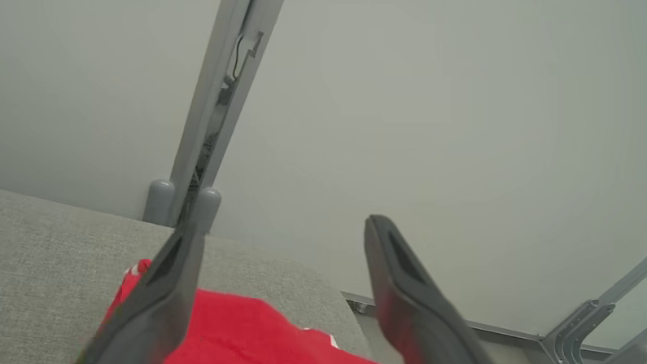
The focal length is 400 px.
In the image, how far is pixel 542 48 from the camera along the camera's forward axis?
24.34 inches

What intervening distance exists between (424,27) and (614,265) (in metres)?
0.71

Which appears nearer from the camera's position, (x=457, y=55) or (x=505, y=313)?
(x=457, y=55)

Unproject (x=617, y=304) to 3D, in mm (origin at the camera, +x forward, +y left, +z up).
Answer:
(963, -664, -278)

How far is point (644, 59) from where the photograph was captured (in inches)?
25.76

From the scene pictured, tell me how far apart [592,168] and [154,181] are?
75.3 cm

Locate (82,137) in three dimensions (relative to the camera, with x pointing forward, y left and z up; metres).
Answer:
(0.545, 0.349, 0.065)

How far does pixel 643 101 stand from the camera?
2.277ft

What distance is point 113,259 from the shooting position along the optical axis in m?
0.30

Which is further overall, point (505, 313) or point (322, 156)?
point (505, 313)

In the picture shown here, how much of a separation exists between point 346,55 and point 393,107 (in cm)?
11.3

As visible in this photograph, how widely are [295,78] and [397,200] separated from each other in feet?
0.95

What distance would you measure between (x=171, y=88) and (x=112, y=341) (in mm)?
529

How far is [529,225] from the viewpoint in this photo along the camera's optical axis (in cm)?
80.6

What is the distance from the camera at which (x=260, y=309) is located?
222mm

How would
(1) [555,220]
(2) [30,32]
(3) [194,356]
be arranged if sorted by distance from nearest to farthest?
(3) [194,356] < (2) [30,32] < (1) [555,220]

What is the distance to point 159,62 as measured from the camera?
0.52 metres

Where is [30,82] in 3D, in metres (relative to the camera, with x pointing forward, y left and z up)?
(0.491, 0.388, 0.133)

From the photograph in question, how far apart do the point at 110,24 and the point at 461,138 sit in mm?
544

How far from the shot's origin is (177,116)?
56.2 centimetres

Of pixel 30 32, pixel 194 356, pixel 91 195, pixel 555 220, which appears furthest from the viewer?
pixel 555 220

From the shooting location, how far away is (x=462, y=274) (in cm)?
85.1

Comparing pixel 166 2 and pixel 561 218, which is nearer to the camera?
pixel 166 2
